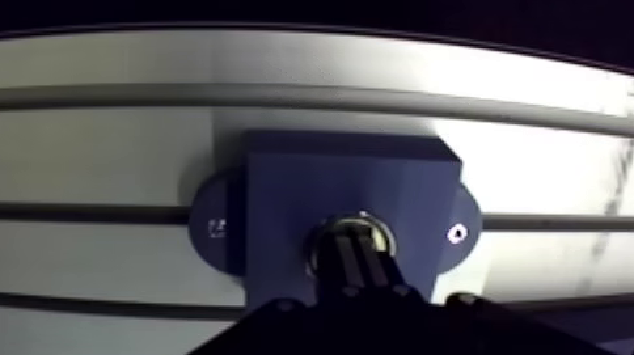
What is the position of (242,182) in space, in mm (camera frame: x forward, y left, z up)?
(182, 27, -2)

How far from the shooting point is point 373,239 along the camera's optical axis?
17.3 centimetres

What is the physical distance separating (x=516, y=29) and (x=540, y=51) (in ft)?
0.047

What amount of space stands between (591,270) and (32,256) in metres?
0.274

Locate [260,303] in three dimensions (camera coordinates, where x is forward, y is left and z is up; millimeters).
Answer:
(186, 21, -48)

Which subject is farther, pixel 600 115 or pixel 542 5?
pixel 600 115

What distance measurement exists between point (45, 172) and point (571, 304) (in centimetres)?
26.5

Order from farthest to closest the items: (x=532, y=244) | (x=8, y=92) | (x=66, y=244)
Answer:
(x=532, y=244), (x=66, y=244), (x=8, y=92)

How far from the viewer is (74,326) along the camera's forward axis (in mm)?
214

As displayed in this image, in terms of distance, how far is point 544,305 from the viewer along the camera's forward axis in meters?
0.237

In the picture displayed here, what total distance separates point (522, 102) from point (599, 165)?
56 mm

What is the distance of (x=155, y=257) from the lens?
0.665 feet

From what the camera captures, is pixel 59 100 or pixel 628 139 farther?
pixel 628 139

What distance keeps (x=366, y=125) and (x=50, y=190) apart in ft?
0.421

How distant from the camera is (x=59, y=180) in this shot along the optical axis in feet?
0.599

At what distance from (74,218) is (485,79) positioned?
17.6 cm

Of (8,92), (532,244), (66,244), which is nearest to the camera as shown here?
(8,92)

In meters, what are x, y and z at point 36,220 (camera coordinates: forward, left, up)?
(0.190, 0.119, -0.017)

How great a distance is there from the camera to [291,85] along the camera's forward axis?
0.601ft

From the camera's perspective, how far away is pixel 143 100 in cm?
17.9

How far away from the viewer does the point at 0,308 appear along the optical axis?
20.6 cm

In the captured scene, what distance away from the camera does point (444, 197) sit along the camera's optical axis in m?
0.176
